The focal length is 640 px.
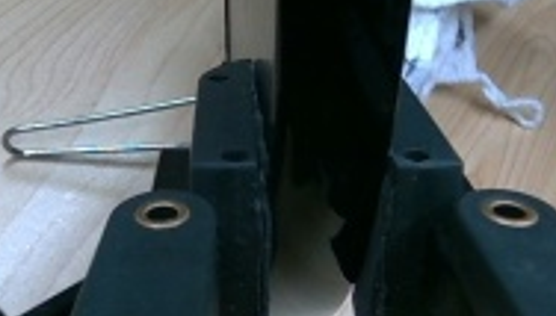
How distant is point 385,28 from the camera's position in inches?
2.91

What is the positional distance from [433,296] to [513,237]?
18 mm

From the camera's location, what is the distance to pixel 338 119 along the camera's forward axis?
0.262ft

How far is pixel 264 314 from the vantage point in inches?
3.52

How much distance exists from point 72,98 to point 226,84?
0.439 feet

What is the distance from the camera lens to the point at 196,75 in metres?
0.250

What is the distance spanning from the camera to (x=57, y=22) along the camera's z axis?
24.9cm

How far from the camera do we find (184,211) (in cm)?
7.8

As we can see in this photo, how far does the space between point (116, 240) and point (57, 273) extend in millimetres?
122

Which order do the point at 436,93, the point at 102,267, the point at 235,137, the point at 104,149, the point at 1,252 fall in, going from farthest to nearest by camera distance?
the point at 436,93, the point at 104,149, the point at 1,252, the point at 235,137, the point at 102,267

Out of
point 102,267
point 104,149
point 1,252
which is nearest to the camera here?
point 102,267

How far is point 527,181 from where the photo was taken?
0.257 meters

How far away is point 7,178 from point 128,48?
0.251 ft

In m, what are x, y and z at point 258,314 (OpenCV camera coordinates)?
(-0.003, 0.022, 0.089)

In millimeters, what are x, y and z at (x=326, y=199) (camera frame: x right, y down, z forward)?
(6, 5, 86)

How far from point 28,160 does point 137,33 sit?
0.077 m

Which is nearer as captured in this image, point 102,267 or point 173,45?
point 102,267

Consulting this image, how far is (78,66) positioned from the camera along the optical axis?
0.238 meters

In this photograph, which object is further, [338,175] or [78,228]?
[78,228]

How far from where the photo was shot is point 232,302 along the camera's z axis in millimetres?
88

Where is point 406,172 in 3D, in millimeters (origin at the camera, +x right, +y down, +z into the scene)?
(16, 2, 83)

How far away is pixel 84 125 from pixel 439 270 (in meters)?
0.162

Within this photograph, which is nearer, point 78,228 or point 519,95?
point 78,228
